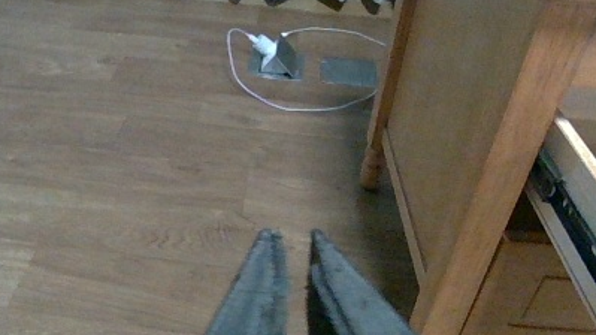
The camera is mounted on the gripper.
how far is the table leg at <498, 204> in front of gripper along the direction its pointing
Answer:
The remaining forward travel before the fingers are even with the table leg at <498, 204> is 32.1 centimetres.
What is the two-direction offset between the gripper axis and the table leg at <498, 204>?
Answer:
Aligning the claw with the table leg at <498, 204> in the tool frame takes 21.7 centimetres right and 22.6 centimetres down.
